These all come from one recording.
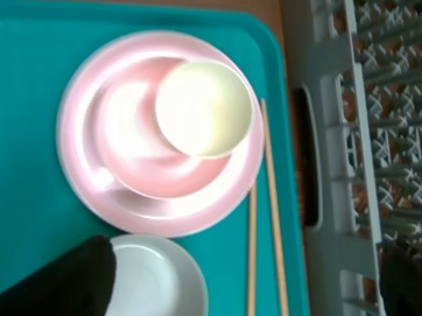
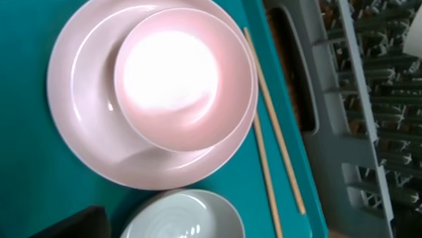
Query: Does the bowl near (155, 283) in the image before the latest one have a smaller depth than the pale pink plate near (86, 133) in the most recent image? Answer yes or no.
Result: no
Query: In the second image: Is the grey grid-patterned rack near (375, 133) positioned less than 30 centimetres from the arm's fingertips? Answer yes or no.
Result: yes
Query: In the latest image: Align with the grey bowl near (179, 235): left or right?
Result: left
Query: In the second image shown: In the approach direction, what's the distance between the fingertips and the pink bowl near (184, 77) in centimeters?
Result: 20.6 centimetres
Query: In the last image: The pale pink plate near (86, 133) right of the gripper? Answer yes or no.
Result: no
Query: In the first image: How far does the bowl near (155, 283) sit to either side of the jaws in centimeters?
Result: 8.3 centimetres to the left
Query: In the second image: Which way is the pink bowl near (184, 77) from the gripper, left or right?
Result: left
